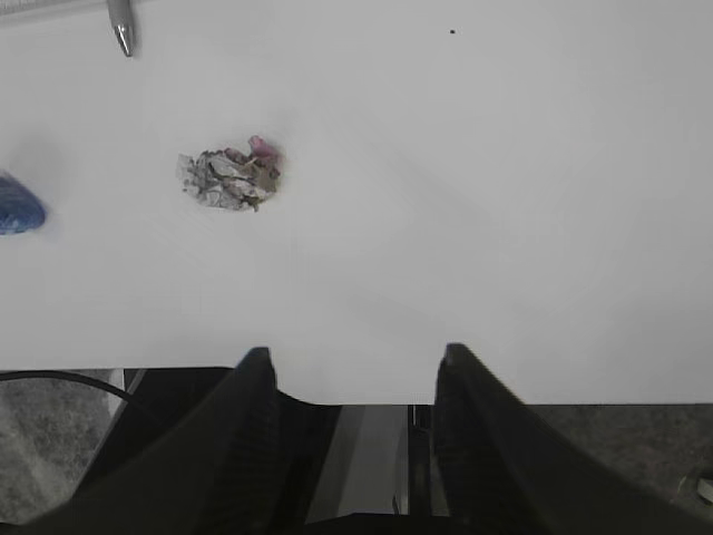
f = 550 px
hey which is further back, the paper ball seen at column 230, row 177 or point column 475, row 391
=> the paper ball seen at column 230, row 177
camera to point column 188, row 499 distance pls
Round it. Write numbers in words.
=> seven centimetres
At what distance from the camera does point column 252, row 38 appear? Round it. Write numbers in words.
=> thirty-one centimetres
